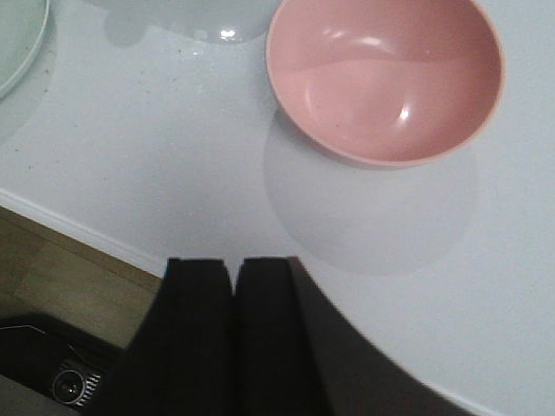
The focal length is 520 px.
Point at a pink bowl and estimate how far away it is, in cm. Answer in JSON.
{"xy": [386, 58], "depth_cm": 35.2}
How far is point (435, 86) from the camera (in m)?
0.332
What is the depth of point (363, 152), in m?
0.330
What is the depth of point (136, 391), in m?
0.072
